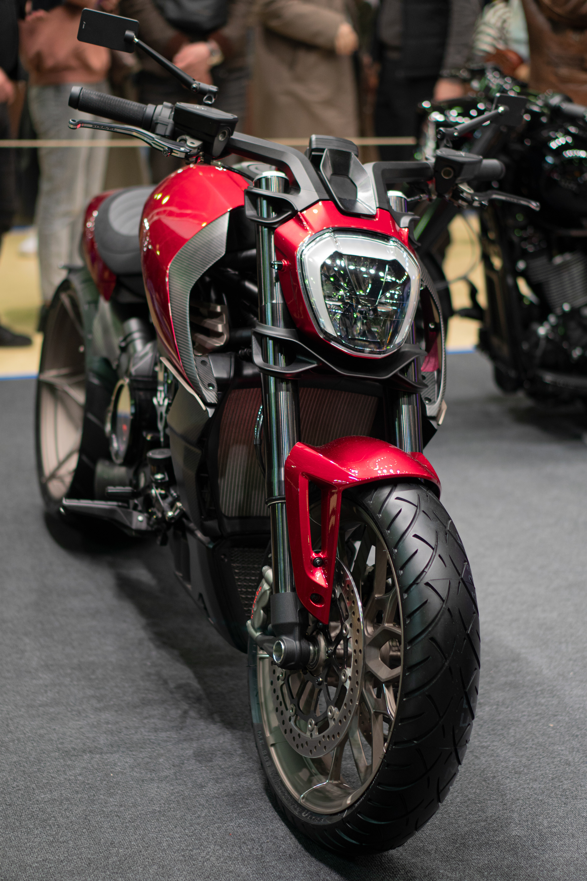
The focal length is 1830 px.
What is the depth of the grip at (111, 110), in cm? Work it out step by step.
Edges: (69, 96), (152, 117)
Real size ≈ 14.8 cm
Size in the image = √((152 - 69)² + (117 - 96)²) = 86 px
Distance from the camera = focal length × real size / size in the image = 1830 × 14.8 / 86 = 314.9 cm
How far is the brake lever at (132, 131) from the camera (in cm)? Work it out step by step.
Edges: (68, 123), (201, 152)
Real size ≈ 22.6 cm
Size in the image = √((201 - 68)² + (152 - 123)²) = 136 px
Distance from the camera = focal length × real size / size in the image = 1830 × 22.6 / 136 = 304.1 cm
